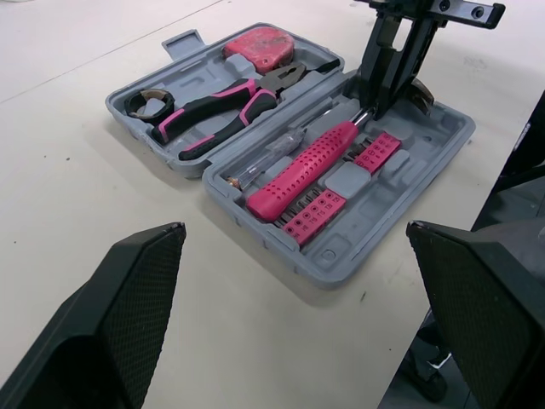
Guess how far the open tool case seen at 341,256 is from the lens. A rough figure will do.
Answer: About 20 centimetres.
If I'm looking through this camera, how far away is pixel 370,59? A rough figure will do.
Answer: The camera is 26 centimetres from pixel 370,59.
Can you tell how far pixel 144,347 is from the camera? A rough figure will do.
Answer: It's roughly 7 centimetres from the lens.
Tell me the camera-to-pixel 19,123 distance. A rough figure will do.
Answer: I'd say 29 centimetres.
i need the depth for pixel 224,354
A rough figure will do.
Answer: Somewhere near 17 centimetres.
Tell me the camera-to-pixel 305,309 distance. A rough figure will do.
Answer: About 19 centimetres.
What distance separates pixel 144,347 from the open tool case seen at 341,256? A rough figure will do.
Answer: Roughly 15 centimetres.
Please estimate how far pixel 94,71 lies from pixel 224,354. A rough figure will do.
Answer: They're about 32 centimetres apart.
